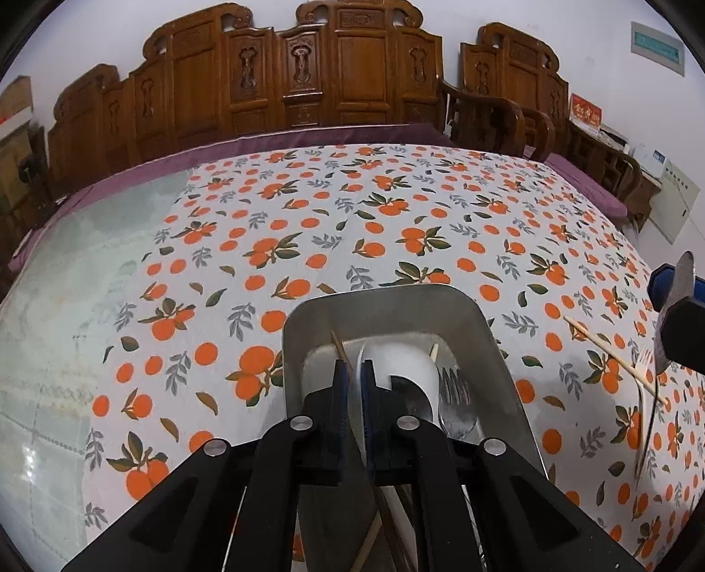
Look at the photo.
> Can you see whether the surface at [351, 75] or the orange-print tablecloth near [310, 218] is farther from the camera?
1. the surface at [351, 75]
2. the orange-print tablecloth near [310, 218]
1.
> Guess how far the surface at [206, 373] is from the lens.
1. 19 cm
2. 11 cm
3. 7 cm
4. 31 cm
1.
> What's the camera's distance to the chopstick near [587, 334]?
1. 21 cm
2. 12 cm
1.
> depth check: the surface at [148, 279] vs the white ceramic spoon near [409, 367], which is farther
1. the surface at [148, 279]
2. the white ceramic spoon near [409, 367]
1.
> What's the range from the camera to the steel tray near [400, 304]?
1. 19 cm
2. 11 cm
1.
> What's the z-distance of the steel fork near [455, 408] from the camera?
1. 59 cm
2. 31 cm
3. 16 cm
3.
